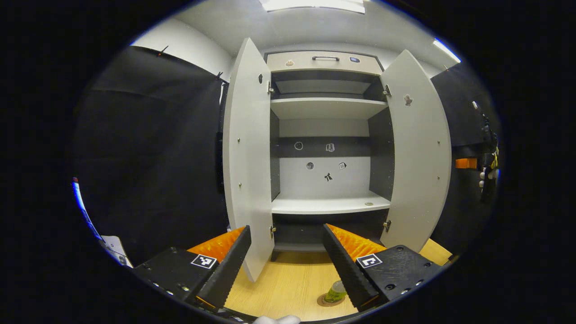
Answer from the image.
Operator: the spot at pixel column 190, row 237 or the spot at pixel column 251, row 98 nearer to camera
Tell me briefly.
Robot: That's the spot at pixel column 251, row 98.
Operator: how far away is the spot at pixel column 374, row 150 from the camera in this shot
Use centimeters. Tell me briefly.
Robot: Its depth is about 59.8 cm.
Operator: Measure how far the spot at pixel column 190, row 237 and the cabinet located at column 328, row 135 are from each other. Use centimeters. Tell me briefly.
Robot: Looks like 110.5 cm.
Operator: What is the depth value of the spot at pixel column 179, row 208 (centimeters)? Tell me briefly.
Robot: It's roughly 65.1 cm from the lens.
Operator: Camera-to-cabinet located at column 328, row 135 range (centimeters)? Tell me briefly.
Robot: It's 67.8 cm away.
Operator: What is the depth separation between the spot at pixel column 252, row 198 and the spot at pixel column 195, row 183, the farther of the two (centimeters)? Tell me briefly.
Robot: Roughly 45.7 cm.
